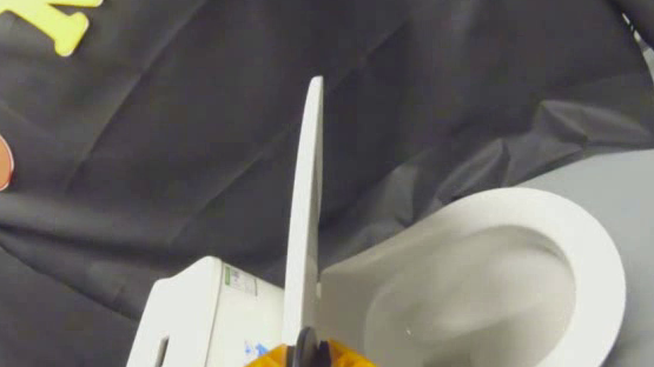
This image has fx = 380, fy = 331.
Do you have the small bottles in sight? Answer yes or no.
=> No.
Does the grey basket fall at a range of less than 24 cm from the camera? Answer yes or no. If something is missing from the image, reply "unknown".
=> unknown
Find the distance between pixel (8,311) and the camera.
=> Roughly 95.4 cm.
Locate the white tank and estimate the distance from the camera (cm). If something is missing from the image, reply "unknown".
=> (189,341), 42.8 cm
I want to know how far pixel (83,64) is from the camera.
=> Roughly 79.1 cm.
